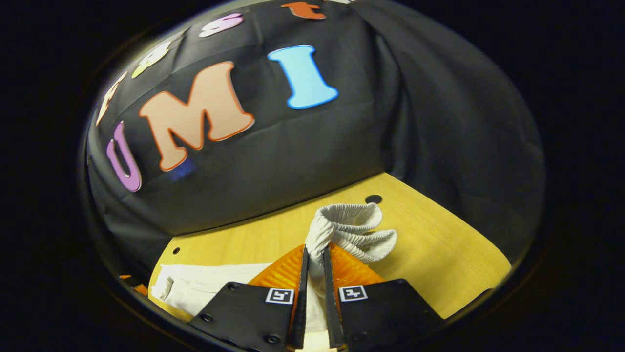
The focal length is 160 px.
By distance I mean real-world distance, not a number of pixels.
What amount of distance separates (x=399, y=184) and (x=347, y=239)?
498 millimetres

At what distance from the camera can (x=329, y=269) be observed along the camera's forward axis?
9.2cm

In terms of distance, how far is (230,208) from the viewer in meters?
0.56

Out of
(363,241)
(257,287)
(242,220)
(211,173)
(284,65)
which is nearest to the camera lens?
(257,287)

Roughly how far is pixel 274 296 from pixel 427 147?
31.91 inches

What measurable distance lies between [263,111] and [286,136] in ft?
0.41

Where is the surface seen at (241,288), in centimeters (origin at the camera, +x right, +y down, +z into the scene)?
(-3.9, 6.7, 5.8)

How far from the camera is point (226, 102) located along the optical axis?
38.3cm

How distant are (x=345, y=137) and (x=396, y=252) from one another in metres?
0.45

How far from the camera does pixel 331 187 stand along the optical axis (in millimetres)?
629

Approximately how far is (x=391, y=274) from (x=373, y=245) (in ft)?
0.50

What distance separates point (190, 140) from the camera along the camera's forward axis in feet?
1.28

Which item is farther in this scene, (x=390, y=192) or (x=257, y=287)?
(x=390, y=192)

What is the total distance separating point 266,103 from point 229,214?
19.79 inches

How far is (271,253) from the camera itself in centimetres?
38.3

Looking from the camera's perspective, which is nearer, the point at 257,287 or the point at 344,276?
the point at 257,287

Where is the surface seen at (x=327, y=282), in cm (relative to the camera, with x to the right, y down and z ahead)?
(0.9, 7.2, 7.7)

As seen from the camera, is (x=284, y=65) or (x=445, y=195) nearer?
(x=284, y=65)

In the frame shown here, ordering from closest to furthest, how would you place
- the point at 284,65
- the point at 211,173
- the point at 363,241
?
the point at 363,241
the point at 284,65
the point at 211,173

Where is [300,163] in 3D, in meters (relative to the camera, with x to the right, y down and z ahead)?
(-0.045, -0.066, 0.541)

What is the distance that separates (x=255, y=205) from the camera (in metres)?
0.58

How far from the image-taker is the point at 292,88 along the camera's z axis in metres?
0.43

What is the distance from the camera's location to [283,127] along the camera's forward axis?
486 millimetres
